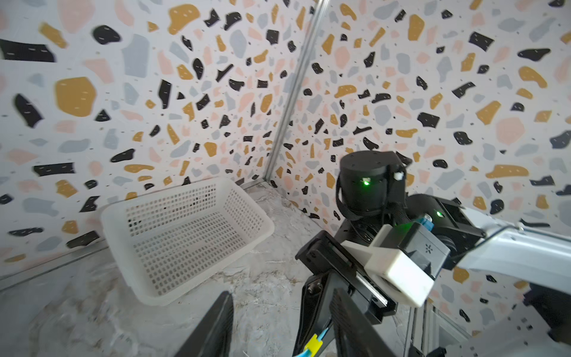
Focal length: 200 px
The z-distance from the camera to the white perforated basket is five hundred eighty-five millimetres.
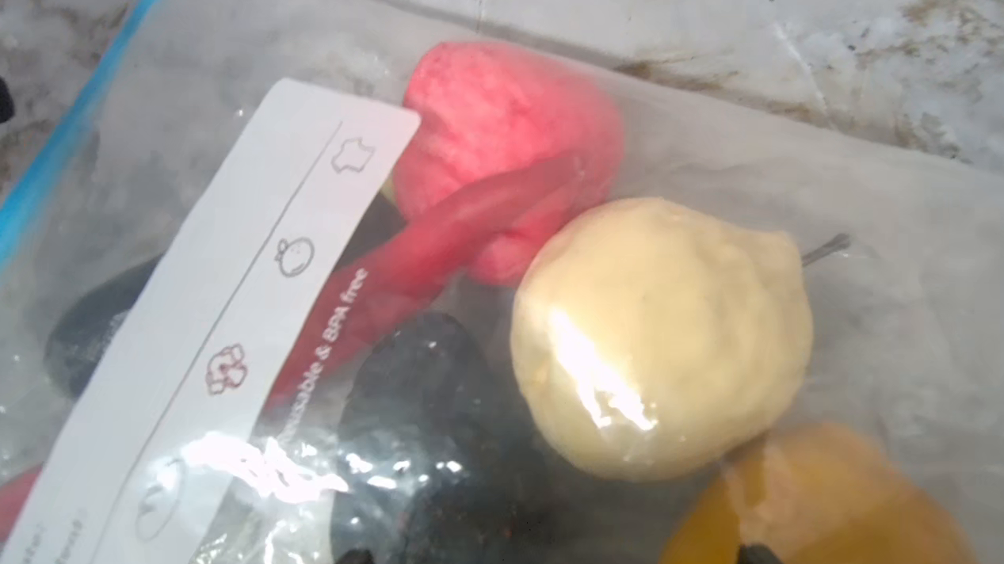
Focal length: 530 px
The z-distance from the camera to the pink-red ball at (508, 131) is one hundred thirty-four millimetres.
